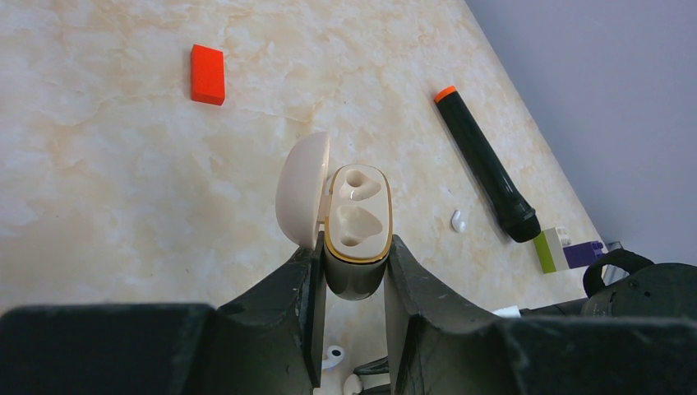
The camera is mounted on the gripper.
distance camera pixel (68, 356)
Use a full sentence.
The z-distance from the camera to pixel (68, 356) is 3.2 cm.
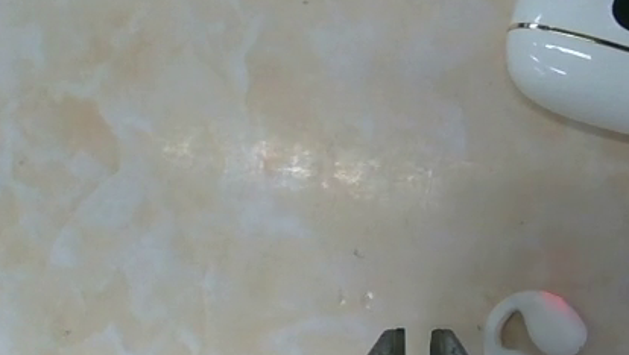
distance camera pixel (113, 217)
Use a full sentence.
The z-distance from the camera to pixel (113, 217) is 18.9 cm.
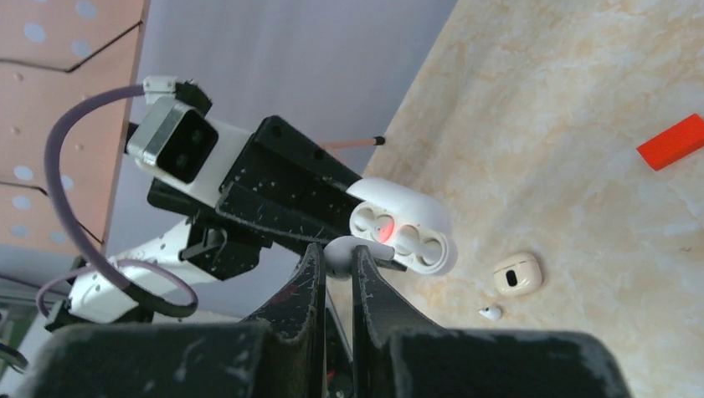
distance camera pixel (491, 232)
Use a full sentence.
The z-distance from the camera to pixel (491, 232) is 47.6 cm.
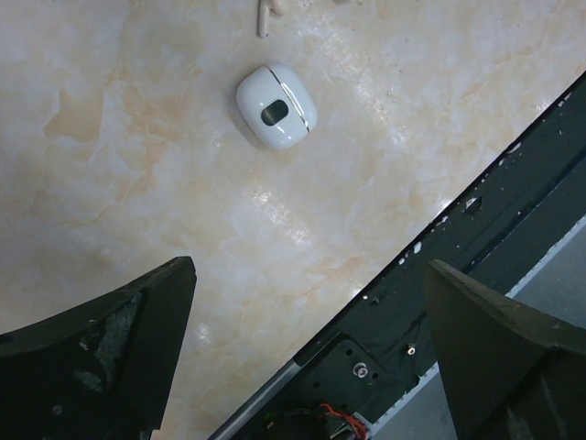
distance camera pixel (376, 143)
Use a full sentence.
The z-distance from the camera to pixel (376, 143) is 31.0 cm.
